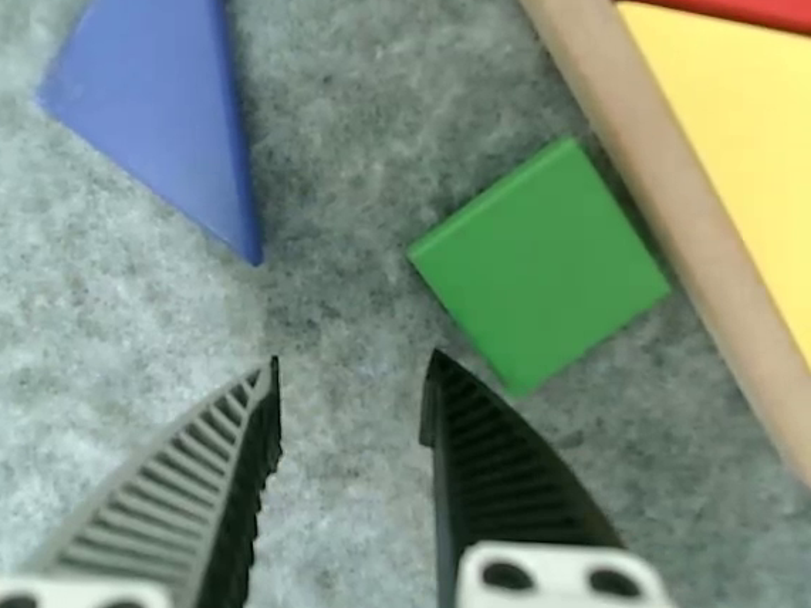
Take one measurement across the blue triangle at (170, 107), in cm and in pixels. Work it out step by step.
Real span: about 3.0 cm
Edge pixels: (64, 123), (237, 98)
Apparent span = sqrt((237 - 64)^2 + (123 - 98)^2) = 175 px
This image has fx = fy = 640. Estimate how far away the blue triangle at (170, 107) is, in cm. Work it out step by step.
Depth = focal length * real span / apparent span = 640 * 3.0 / 175 = 11.0 cm
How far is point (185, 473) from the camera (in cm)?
9.2
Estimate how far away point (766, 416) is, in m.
0.130
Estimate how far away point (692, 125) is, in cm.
11.2
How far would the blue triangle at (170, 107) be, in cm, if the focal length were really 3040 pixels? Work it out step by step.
Depth = focal length * real span / apparent span = 3040 * 3.0 / 175 = 52.1 cm
